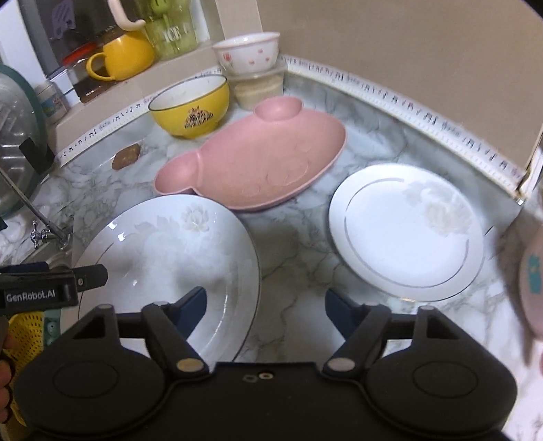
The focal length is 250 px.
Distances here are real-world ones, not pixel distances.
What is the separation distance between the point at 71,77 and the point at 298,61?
0.412 m

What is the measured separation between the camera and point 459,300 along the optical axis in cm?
16.6

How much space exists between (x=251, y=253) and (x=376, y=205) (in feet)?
0.444

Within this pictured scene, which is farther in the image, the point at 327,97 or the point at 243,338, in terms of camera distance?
the point at 327,97

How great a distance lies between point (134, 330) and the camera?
7.9 centimetres

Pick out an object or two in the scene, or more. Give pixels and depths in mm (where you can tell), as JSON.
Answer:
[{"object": "white flowered bowl", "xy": [246, 54], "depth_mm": 321}, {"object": "plastic container", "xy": [260, 86], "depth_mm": 380}, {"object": "yellow bowl", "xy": [190, 107], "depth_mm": 313}, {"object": "pink bowl", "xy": [534, 273]}, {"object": "small white plate", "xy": [407, 231], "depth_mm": 218}, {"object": "pink bear-shaped plate", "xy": [258, 166], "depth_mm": 304}]

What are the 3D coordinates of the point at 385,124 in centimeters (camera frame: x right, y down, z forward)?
(14.1, -12.0, 28.2)

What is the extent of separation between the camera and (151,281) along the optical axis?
0.743ft

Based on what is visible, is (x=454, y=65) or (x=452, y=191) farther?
(x=452, y=191)

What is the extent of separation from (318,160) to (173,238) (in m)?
0.181

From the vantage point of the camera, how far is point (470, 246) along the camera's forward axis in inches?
7.49

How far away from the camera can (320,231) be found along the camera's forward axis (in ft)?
0.770

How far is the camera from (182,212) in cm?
24.3

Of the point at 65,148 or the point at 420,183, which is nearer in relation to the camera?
the point at 420,183

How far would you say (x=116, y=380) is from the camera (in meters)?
0.042

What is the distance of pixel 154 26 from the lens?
322mm

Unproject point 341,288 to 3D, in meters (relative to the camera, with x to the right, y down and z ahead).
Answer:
(0.056, 0.054, 0.196)

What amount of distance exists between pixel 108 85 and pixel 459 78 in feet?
1.713
